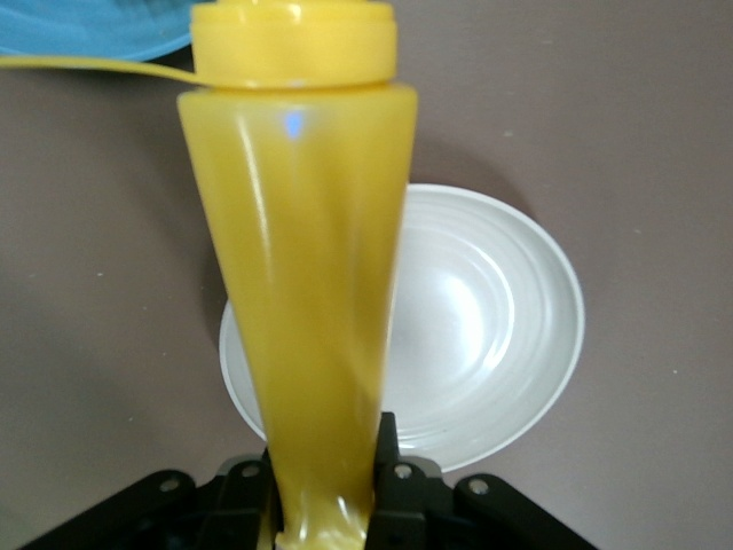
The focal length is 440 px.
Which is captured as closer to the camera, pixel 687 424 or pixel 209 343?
pixel 209 343

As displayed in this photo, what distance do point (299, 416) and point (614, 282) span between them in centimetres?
23.6

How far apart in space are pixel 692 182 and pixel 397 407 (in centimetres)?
21.3

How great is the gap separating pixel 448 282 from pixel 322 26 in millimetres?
190

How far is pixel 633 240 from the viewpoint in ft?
0.82

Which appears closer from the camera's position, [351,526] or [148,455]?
[351,526]

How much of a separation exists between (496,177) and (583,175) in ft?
0.15

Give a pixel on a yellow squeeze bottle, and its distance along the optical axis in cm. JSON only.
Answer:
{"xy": [298, 287], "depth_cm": 8.0}

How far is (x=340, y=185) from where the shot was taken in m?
0.07

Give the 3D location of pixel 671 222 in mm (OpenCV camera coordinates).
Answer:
(170, -30, 248)

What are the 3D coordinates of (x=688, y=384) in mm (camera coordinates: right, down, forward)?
(229, 77, 314)

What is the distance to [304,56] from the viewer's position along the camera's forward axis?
68mm

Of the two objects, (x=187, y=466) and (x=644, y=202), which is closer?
(x=644, y=202)

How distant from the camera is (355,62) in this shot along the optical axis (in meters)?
0.07

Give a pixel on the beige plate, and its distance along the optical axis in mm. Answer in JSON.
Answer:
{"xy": [493, 321], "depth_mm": 261}

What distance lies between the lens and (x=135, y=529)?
3.76 inches

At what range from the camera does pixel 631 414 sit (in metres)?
0.33

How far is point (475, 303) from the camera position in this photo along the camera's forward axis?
0.25 meters

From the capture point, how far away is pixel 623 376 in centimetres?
30.4
